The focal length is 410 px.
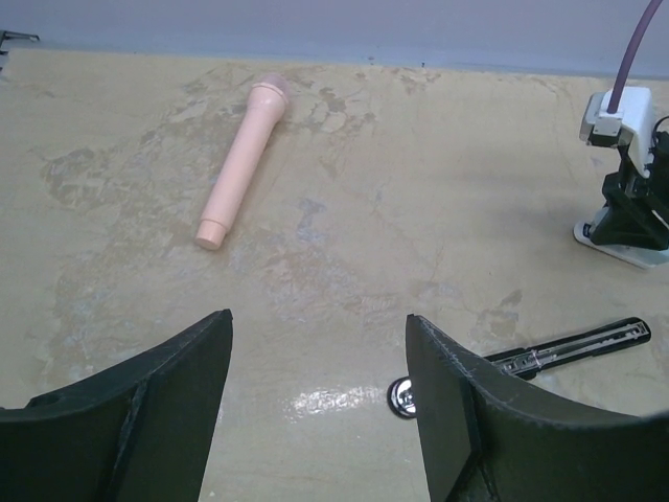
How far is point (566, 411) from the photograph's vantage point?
6.6cm

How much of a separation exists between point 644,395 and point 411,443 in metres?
0.256

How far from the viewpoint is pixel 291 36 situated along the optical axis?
0.568 metres

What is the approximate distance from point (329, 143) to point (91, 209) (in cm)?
27.4

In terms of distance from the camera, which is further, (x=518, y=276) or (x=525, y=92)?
(x=525, y=92)

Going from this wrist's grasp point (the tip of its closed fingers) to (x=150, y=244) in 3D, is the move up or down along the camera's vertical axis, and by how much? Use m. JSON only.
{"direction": "up", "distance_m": 0.035}

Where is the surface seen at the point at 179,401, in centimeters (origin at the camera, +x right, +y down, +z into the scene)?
(-3.8, 3.5, 9.6)

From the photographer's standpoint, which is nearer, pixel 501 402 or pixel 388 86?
pixel 501 402

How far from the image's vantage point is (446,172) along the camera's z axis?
0.514 meters

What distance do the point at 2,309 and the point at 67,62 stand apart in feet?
1.066

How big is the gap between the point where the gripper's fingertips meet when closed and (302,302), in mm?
257

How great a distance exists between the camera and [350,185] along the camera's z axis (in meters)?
0.480

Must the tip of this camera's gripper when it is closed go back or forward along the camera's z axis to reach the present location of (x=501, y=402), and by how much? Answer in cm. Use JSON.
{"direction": "back", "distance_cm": 7.6}

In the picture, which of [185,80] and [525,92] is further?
[525,92]

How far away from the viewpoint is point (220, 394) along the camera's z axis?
13.2cm

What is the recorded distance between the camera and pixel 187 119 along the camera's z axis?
48.8cm

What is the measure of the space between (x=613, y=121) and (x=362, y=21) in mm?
369

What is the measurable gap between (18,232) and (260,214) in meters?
0.233

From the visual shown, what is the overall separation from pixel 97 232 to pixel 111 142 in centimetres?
11.8

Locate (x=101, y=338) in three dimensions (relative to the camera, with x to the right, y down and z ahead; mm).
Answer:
(-212, 74, 357)

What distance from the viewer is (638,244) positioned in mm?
427

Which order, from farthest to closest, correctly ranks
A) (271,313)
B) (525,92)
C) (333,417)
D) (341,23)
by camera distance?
(525,92), (341,23), (271,313), (333,417)

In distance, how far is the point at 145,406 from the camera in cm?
7.9

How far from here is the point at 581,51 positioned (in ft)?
2.151

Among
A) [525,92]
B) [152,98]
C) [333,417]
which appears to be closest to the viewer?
[333,417]

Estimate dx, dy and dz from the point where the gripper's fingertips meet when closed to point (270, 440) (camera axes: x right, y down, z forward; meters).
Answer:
(-0.051, 0.132, 0.192)

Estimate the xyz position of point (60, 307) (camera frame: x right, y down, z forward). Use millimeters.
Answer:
(-254, 48, 364)
